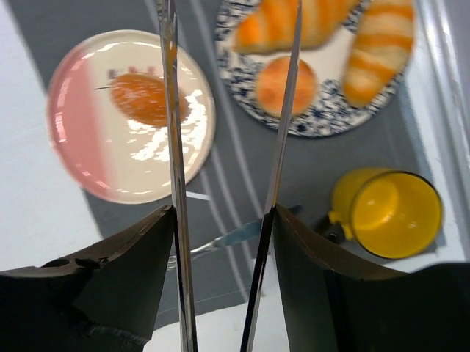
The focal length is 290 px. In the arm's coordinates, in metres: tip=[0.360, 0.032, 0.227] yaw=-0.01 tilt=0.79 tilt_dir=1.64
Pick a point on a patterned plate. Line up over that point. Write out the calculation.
Patterned plate: at (330, 122)
Where the gripper would land: (243, 176)
Offset right in the image ≈ 0.102 m
Offset up in the image ≈ 0.066 m
Image right, in the arm's axes = (cos(yaw), sin(yaw)) = (cos(-0.01), sin(-0.01)) = (1.000, -0.010)
Image up, in the arm's axes = (-sin(yaw), cos(yaw)) = (0.010, 1.000)
Move = offset right × image right + offset up × image up = 0.102 × (1.000, -0.010) + 0.066 × (0.010, 1.000) = (0.103, 0.065) m
Target = tip + move = (0.360, 0.032) + (0.103, 0.065) = (0.463, 0.097) m
Length of the move = √(0.103² + 0.065²) = 0.122 m
Lined up to begin with (within 0.02 m)? 0.122 ≥ 0.02, so no
